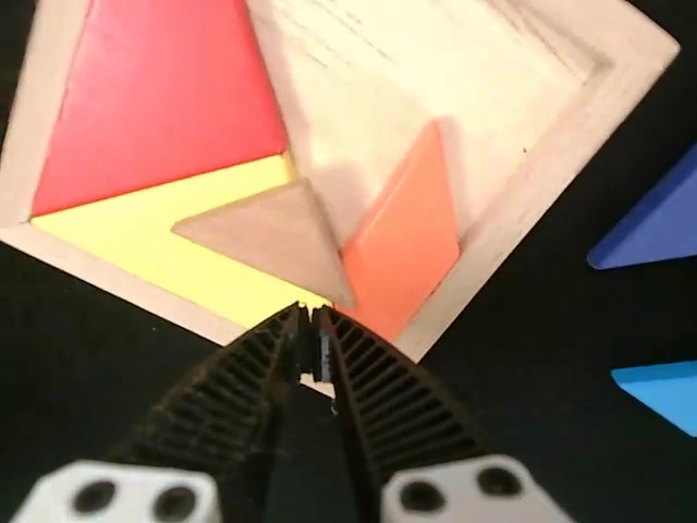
Question: Estimate, in the real 3D scene, the distance from the plain wood triangle seen at [267, 229] to the tray floor seen at [359, 98]. I need it in meters.
Answer: 0.038 metres.

Question: Now find how far the spot at pixel [74, 70] is from the red triangle seen at [153, 98]. I need it in meters.
Answer: 0.018 metres.

Question: What's the camera depth reading for the plain wood triangle seen at [267, 229]? I need it in meters.
Answer: 0.122 metres.

Question: Give the depth of the orange parallelogram seen at [403, 245] relative to the camera. I need it in meters.
Answer: 0.126 metres.

Question: In this photo, does the tray floor seen at [359, 98] lie less than 0.06 metres from the point the shot was taken from? Yes or no?
Answer: No.

Question: Depth check: is the spot at pixel [589, 399] in front of the square wooden tray seen at [517, 207] from the camera's point of view? Yes or no?
Answer: No.

Question: The red triangle seen at [153, 98] further away than the spot at pixel [153, 271]? Yes or no?
Answer: No.

